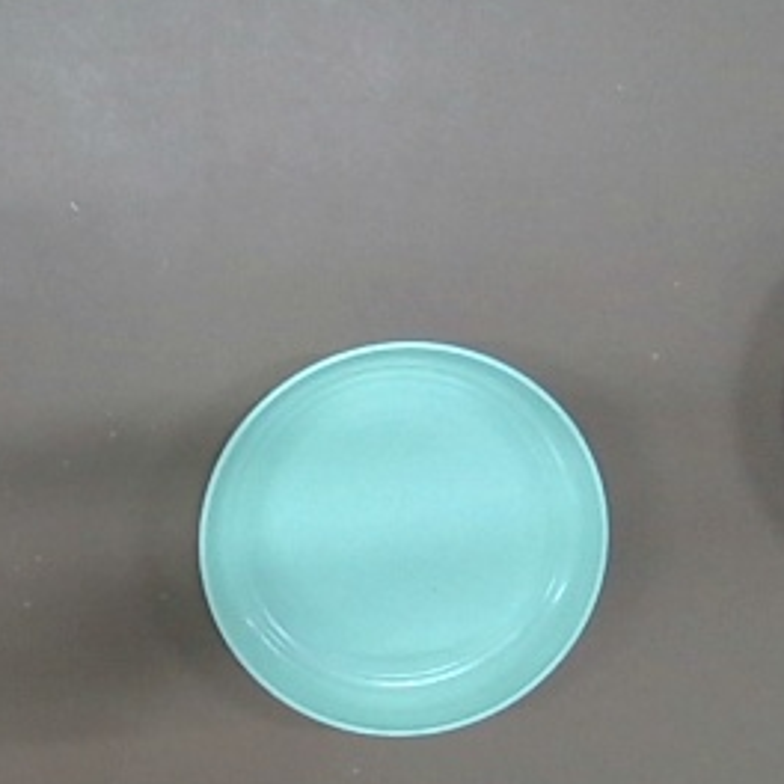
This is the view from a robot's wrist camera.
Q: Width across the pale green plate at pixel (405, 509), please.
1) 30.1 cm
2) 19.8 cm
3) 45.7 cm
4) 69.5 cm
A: 2) 19.8 cm
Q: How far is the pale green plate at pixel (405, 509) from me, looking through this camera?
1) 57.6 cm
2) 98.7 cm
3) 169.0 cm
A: 1) 57.6 cm
